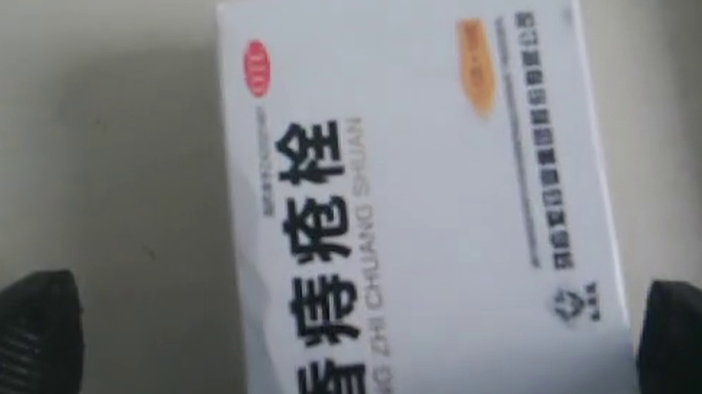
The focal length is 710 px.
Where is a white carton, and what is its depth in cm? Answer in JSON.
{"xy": [425, 257], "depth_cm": 9.7}
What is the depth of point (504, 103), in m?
0.100
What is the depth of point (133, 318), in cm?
13.4
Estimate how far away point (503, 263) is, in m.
0.097
